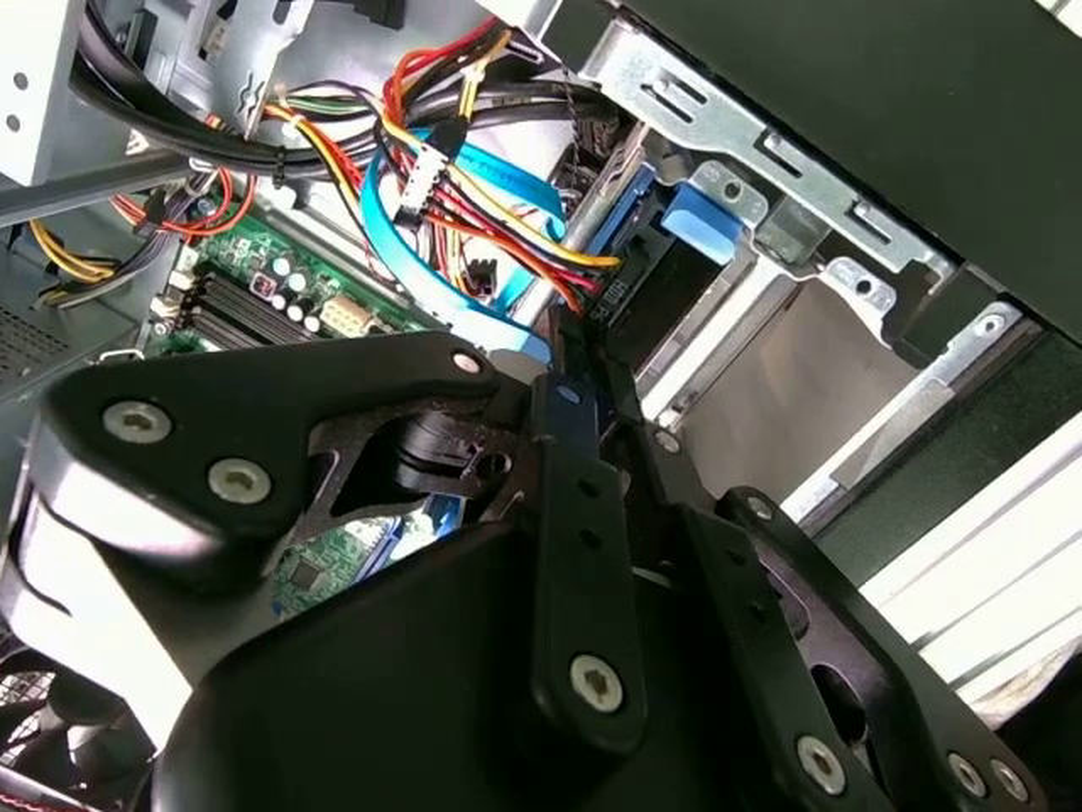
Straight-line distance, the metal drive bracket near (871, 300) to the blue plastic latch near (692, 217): 0.044 m.
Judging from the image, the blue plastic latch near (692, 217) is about 0.016 m long.
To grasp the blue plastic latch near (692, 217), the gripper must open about 0.011 m.
